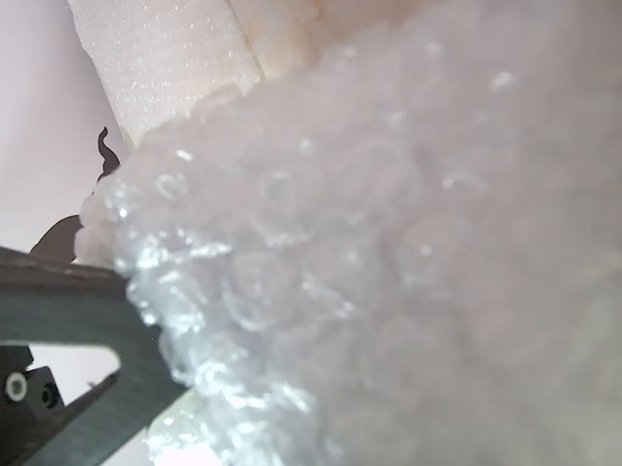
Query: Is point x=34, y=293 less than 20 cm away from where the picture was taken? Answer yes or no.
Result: Yes.
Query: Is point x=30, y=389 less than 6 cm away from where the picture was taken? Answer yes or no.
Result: No.
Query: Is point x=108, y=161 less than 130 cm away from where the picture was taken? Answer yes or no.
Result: Yes.
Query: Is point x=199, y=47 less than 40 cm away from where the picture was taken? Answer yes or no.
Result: Yes.
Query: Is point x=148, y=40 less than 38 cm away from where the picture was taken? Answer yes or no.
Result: Yes.
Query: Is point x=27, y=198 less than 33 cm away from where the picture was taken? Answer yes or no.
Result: No.
